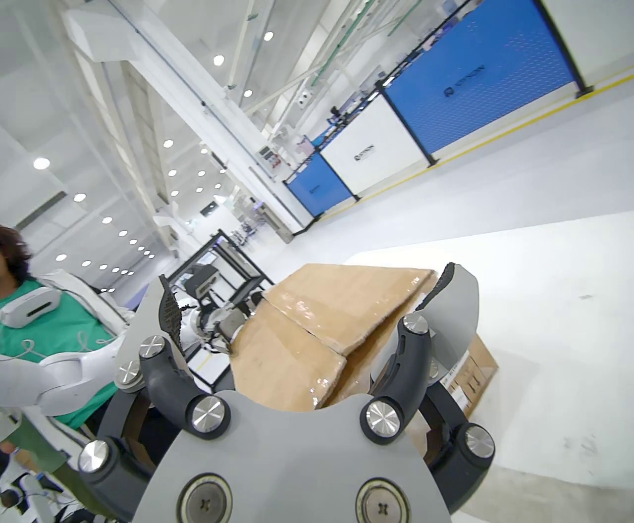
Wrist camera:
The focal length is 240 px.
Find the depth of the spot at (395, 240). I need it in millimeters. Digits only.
2080
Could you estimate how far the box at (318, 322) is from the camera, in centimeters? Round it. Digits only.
30
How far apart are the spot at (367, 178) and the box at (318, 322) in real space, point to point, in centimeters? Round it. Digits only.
381
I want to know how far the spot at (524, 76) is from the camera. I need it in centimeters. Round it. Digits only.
182
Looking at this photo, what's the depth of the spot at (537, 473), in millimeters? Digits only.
178
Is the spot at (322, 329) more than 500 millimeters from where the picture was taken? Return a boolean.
False
